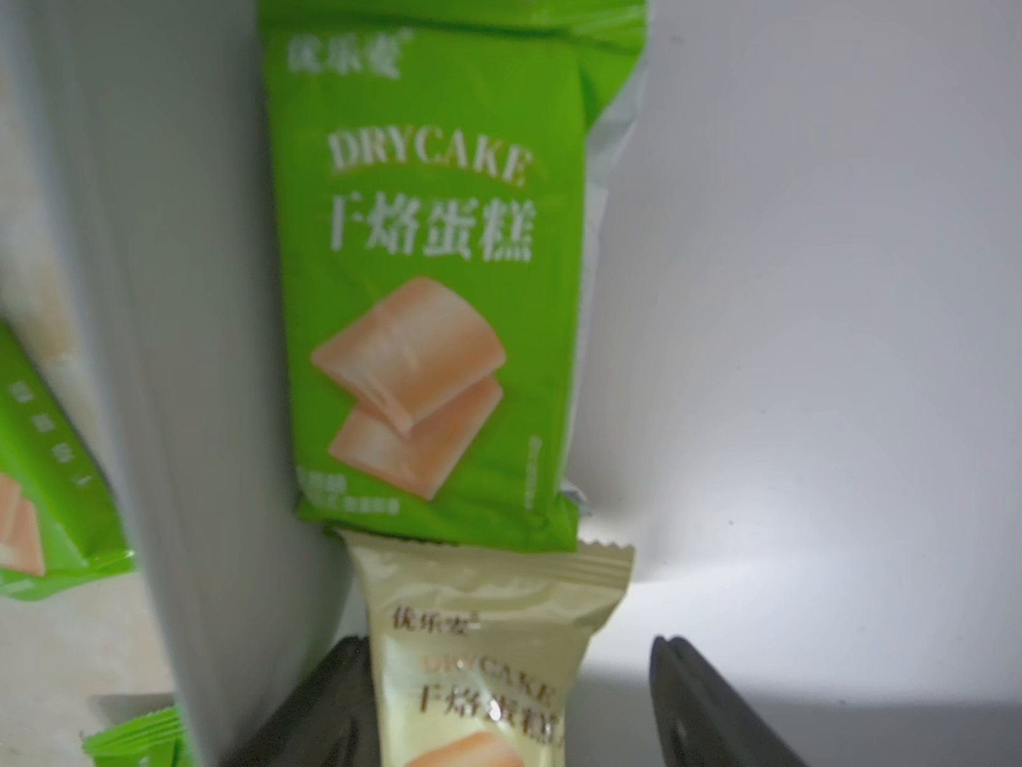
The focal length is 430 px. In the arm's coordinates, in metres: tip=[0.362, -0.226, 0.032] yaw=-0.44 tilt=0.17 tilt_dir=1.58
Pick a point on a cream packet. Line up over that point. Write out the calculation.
Cream packet: pixel (483, 669)
Spot straight below the gripper: (494, 641)
Offset right in the image ≈ 0.000 m
Offset up in the image ≈ 0.012 m (as if seen from straight overhead; perspective puts the point's pixel below the landing spot)
Image right, in the arm's axes = (cos(yaw), sin(yaw)) = (cos(-0.44), sin(-0.44)) = (0.905, -0.426)
Image up, in the arm's axes = (-sin(yaw), cos(yaw)) = (0.426, 0.905)
Move = offset right × image right + offset up × image up = 0.000 × (0.905, -0.426) + 0.012 × (0.426, 0.905) = (0.005, 0.011) m
New position = tip + move = (0.362, -0.226) + (0.005, 0.011) = (0.367, -0.215) m
Length of the move = √(0.005² + 0.011²) = 0.012 m
Already lined up (within 0.02 m)? 0.012 < 0.02, so yes
